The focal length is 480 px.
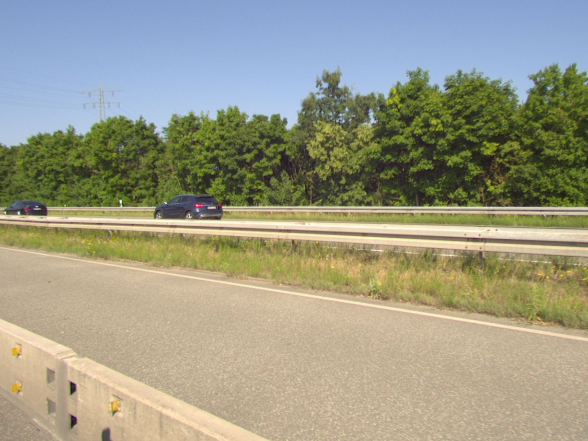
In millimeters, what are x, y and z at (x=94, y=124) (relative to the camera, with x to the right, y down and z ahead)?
(-21286, -9998, 51066)

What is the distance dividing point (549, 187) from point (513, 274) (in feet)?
63.1

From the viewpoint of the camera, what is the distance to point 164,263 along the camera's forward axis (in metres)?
10.7

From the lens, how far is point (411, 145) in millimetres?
26849

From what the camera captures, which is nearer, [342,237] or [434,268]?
[434,268]

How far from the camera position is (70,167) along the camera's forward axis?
5371cm

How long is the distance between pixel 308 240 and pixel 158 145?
44875 millimetres

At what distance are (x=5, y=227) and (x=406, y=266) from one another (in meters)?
19.6

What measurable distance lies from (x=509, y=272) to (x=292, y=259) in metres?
4.07

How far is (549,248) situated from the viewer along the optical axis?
6.46 metres

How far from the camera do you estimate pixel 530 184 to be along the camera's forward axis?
77.2 feet

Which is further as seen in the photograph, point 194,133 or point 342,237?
point 194,133

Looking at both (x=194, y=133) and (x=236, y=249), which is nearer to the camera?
(x=236, y=249)

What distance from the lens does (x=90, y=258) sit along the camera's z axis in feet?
41.2

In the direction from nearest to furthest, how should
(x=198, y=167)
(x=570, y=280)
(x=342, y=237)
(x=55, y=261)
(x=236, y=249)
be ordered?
(x=570, y=280) → (x=342, y=237) → (x=236, y=249) → (x=55, y=261) → (x=198, y=167)

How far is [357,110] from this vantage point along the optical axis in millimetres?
30323

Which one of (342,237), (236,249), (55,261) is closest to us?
(342,237)

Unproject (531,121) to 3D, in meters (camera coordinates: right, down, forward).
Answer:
(12.88, -5.24, 25.44)

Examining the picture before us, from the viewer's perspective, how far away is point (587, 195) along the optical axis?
22.0 metres

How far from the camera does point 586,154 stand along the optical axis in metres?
21.5

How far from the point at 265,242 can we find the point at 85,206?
4796 cm

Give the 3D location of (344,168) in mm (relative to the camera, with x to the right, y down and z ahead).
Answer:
(3211, -3225, 29872)

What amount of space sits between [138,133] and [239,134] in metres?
18.9
